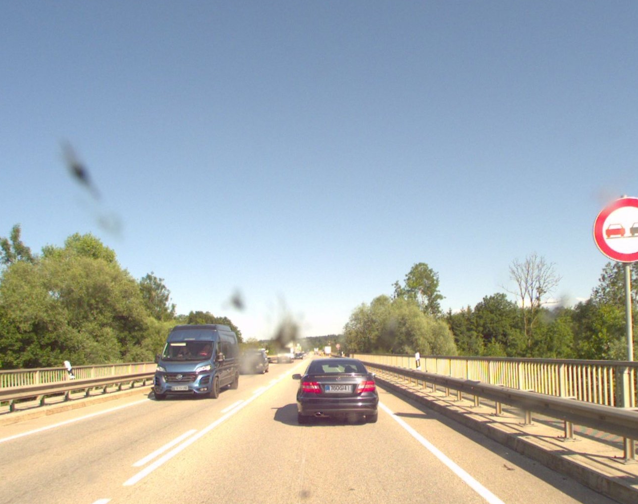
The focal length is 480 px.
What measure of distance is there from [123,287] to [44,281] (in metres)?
6.51

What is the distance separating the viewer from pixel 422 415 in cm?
1059

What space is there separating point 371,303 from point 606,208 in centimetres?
6300

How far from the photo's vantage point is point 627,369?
2932cm

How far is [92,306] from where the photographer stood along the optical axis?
140 ft

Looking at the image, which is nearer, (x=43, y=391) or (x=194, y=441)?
(x=194, y=441)

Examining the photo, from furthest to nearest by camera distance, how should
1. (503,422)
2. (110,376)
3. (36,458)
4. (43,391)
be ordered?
1. (110,376)
2. (43,391)
3. (503,422)
4. (36,458)

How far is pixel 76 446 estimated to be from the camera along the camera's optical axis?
761cm

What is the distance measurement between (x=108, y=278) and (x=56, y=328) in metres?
6.43

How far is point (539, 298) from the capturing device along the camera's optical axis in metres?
78.5

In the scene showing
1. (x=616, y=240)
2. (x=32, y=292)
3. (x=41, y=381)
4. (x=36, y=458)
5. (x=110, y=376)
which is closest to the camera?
(x=36, y=458)

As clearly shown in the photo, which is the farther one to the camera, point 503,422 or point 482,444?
point 503,422

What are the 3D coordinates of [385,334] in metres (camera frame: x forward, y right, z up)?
(58.38, 8.08, -10.06)

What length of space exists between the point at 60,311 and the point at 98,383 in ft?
92.9

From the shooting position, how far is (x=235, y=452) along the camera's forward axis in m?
6.91

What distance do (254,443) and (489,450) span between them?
3768 mm

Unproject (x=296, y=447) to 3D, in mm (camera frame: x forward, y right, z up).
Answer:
(7196, -364, -3032)

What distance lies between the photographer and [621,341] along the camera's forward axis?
25.7 metres

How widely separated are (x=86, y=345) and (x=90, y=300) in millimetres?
3926

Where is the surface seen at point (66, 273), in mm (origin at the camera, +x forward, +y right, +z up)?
(40290, -21054, -1918)

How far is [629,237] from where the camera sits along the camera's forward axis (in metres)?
7.54

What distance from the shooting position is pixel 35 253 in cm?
4919
